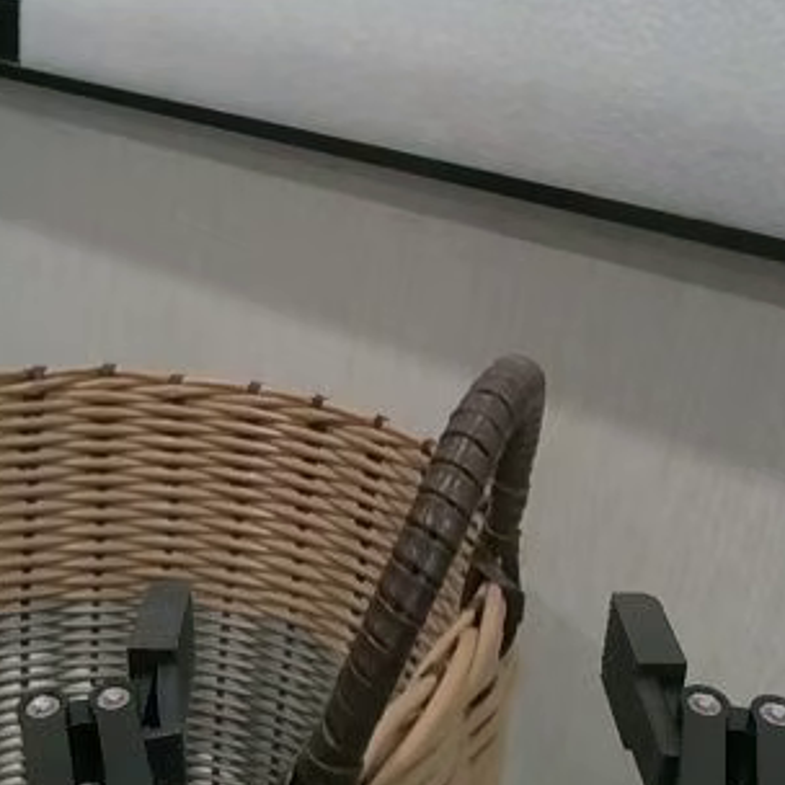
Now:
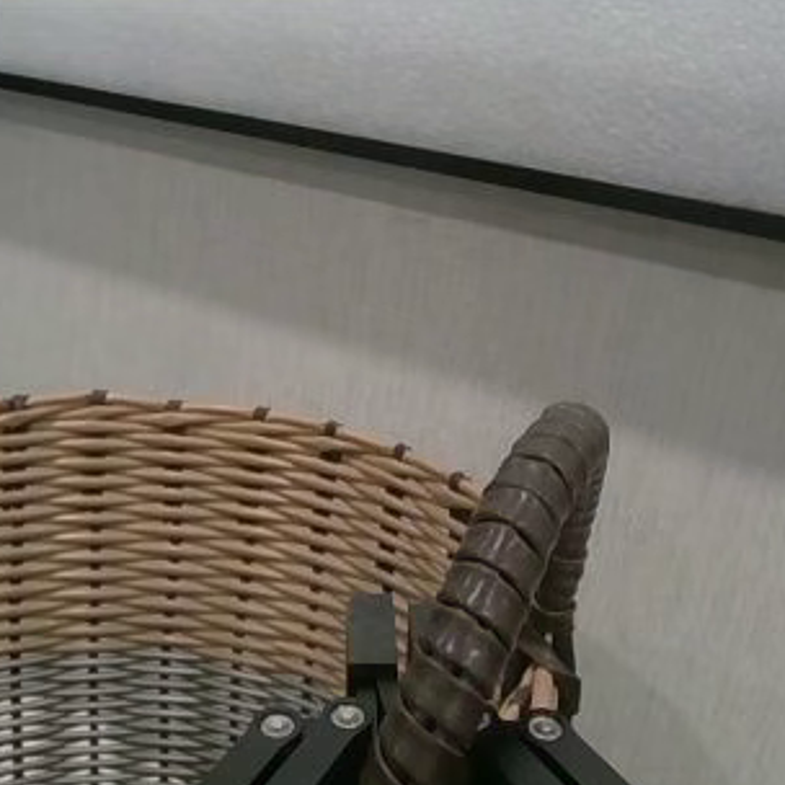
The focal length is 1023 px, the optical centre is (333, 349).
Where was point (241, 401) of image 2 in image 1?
[237, 376]
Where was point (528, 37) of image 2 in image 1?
[519, 61]
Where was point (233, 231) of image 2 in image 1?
[246, 225]
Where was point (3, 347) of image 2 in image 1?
[24, 326]
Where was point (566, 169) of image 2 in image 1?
[549, 180]
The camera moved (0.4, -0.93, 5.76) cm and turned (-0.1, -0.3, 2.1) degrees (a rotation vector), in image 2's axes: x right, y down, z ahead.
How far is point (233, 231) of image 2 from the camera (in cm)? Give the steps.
Same point in image 1: (246, 225)
Lens distortion: small
Without the rotation = (246, 225) rotated by (0.1, 0.3, -2.1) degrees = (247, 226)
Disparity in x = 247 - 233 = 14 px
Pixels from centre = 247 - 333 = -86 px
Depth = (focal length * move right - pixels from centre * move ahead) / disparity = (1023 * 0.4 - (-86) * 5.76) / 14 = (409.2 - (-495.36)) / 14 = 904.56 / 14 = 64.6 cm
